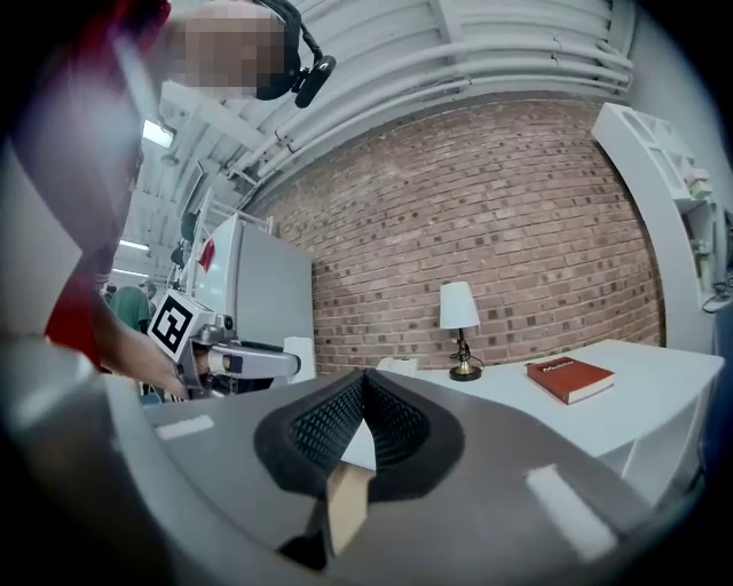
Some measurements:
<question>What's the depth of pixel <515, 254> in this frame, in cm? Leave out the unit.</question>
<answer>65.6</answer>
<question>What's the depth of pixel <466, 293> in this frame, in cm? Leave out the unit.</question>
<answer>61.7</answer>
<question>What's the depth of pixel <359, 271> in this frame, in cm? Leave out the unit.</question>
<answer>102.9</answer>
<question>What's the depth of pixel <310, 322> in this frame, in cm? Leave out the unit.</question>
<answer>104.3</answer>
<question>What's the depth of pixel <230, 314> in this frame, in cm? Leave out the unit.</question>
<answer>58.7</answer>
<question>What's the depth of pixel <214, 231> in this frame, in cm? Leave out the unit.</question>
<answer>72.6</answer>
